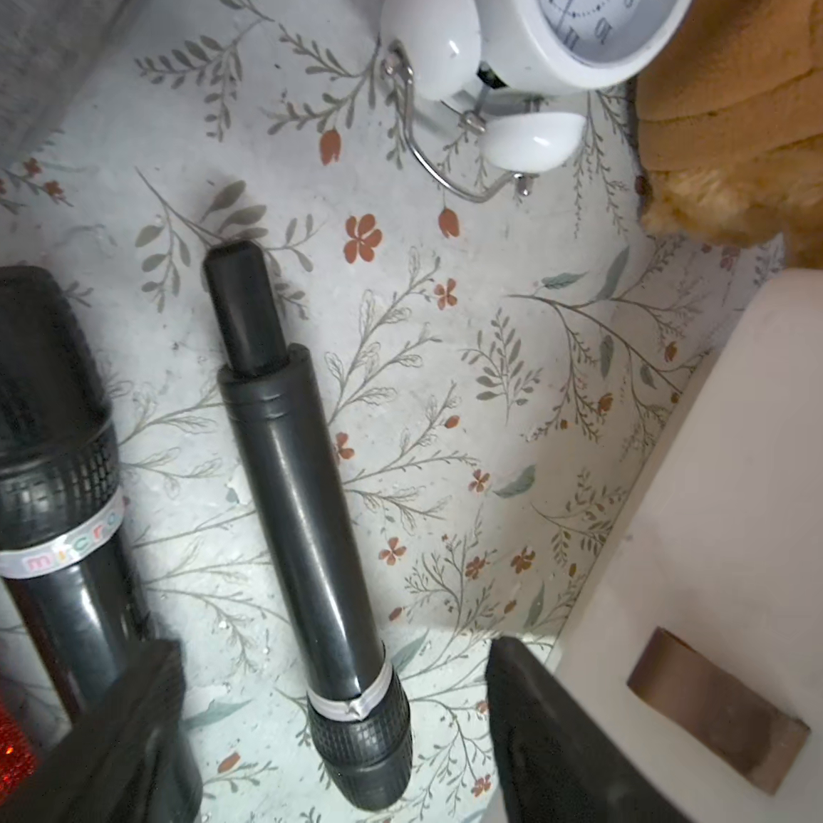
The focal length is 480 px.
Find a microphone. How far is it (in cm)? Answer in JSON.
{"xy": [304, 516], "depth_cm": 16.3}
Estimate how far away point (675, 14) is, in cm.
13.6
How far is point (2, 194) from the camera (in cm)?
13.2
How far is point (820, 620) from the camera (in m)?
0.128
